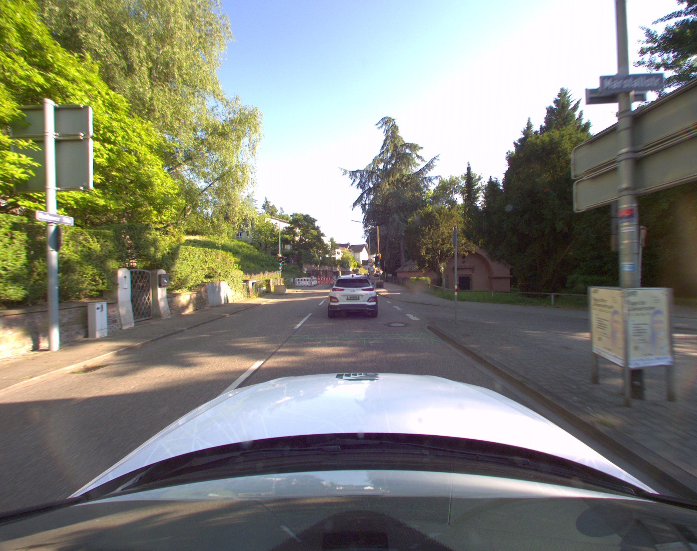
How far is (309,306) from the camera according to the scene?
13127 mm

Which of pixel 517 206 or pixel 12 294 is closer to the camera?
pixel 12 294

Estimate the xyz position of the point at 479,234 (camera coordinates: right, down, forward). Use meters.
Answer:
(7.51, -2.32, 14.74)

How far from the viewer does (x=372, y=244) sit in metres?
38.1

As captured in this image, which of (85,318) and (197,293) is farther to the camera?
(197,293)

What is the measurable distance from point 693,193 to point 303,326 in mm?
16965

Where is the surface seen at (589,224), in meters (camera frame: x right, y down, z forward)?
(10.11, -2.09, 10.73)

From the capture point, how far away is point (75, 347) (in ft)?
20.8

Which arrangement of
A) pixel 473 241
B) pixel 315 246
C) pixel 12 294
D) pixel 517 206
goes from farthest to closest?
pixel 315 246 → pixel 473 241 → pixel 517 206 → pixel 12 294

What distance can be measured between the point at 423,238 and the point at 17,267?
61.8 ft

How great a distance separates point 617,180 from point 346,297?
22.7ft

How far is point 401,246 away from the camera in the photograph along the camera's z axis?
40.2 meters

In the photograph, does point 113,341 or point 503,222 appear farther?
point 503,222

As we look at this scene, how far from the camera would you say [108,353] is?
591 cm

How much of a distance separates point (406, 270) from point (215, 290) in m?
22.5

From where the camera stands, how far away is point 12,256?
568cm

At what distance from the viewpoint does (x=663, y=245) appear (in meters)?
15.2

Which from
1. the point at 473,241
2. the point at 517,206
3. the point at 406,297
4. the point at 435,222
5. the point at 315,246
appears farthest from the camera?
the point at 315,246

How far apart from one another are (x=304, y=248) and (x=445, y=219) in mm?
45498

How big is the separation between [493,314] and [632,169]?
26.1 ft

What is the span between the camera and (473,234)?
1490cm

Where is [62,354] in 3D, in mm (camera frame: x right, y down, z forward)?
(-6147, 1671, 5794)

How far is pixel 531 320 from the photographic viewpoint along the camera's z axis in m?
8.57
